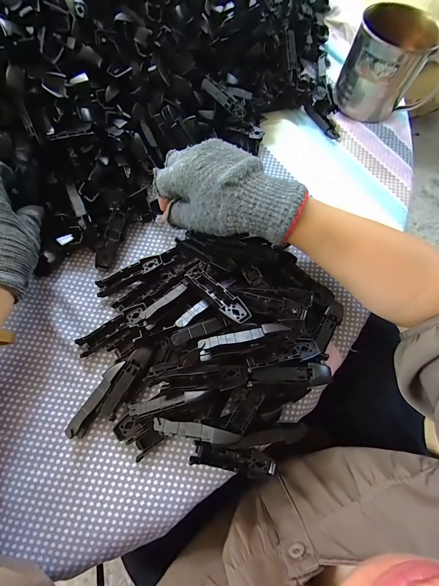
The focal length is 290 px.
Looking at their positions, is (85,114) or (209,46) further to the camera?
(209,46)

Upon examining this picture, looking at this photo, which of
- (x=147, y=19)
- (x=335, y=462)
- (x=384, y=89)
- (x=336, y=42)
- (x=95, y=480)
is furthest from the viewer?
(x=336, y=42)

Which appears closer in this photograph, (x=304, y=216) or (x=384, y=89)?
(x=304, y=216)

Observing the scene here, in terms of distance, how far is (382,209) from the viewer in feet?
1.126

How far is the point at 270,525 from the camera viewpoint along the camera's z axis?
9.81 inches

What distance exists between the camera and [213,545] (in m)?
0.248

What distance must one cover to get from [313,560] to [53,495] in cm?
20.3

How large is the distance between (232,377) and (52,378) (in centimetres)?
16.3

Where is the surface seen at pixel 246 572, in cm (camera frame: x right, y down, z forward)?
(2.0, 20.3, 20.7)

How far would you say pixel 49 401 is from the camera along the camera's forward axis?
24.7cm

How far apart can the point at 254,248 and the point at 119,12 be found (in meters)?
0.275

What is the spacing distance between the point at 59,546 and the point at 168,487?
0.087 m

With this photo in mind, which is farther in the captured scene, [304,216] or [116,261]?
[116,261]

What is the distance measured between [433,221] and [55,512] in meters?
1.740

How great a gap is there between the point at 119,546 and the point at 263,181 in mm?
312

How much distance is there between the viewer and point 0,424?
0.237m

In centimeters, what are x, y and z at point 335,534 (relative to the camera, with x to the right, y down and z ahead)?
(9.0, 18.9, 22.3)

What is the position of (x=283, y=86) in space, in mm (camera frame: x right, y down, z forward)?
(83, -268, 371)

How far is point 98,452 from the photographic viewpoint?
23.5 centimetres

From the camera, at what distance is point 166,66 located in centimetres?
31.6

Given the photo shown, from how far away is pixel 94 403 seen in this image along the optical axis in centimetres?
23.6

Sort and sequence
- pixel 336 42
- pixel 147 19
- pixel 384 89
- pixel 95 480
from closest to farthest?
1. pixel 95 480
2. pixel 147 19
3. pixel 384 89
4. pixel 336 42

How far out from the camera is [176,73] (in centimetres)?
32.5
